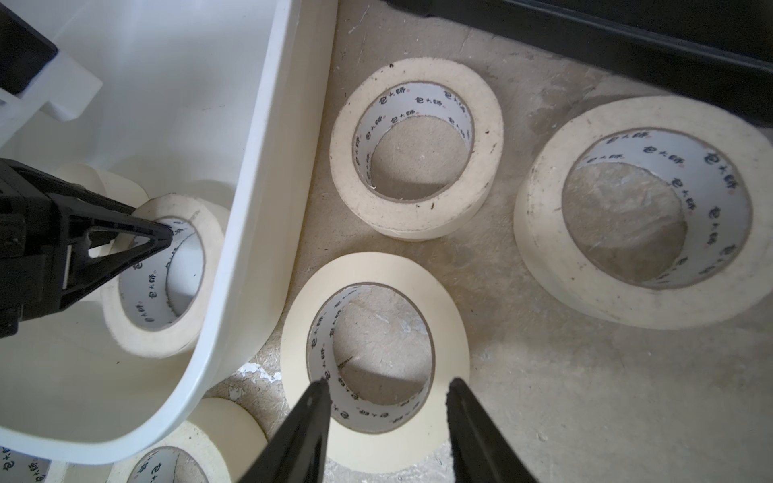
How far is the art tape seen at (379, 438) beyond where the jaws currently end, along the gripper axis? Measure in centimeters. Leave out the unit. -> 2.8
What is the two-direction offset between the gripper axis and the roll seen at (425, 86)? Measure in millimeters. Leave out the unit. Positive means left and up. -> -26, 93
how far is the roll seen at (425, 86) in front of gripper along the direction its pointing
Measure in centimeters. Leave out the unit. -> 14.8
